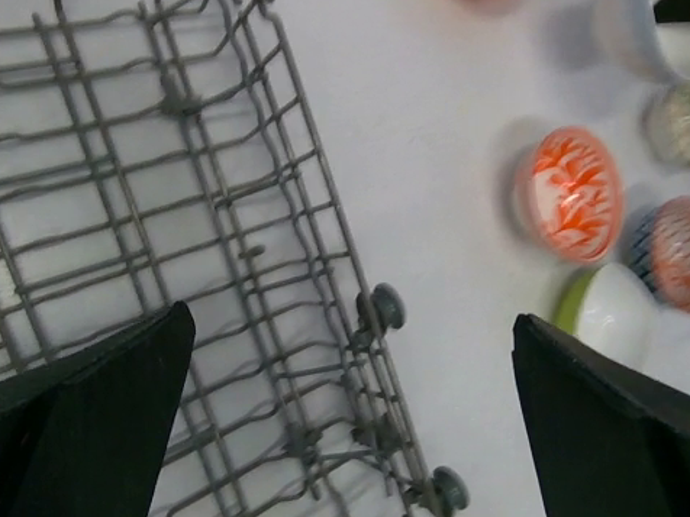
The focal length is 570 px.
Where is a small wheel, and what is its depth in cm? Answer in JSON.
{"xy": [451, 488], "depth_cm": 33.5}
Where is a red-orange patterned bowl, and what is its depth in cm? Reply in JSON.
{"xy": [567, 181], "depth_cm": 51.7}
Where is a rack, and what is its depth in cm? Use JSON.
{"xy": [119, 162], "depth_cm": 34.0}
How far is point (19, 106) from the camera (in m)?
0.32
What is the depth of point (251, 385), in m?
0.37
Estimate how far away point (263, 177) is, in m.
0.39
